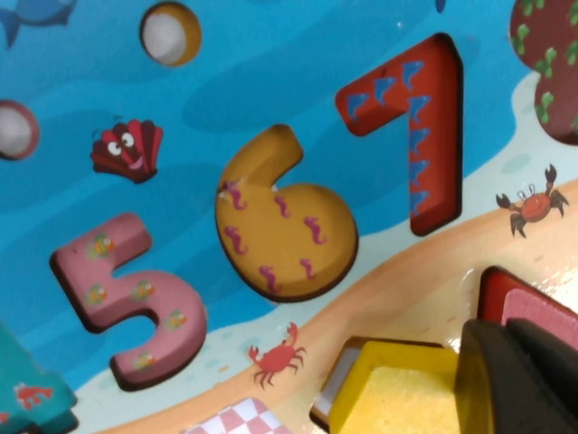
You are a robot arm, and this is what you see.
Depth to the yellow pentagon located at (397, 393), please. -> approximately 4.8 inches
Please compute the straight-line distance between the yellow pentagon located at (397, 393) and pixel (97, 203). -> approximately 3.1 inches
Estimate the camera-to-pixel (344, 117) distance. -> approximately 4.7 inches
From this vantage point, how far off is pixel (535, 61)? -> approximately 4.8 inches
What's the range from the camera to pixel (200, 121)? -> approximately 4.6 inches
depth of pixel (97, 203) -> approximately 4.7 inches
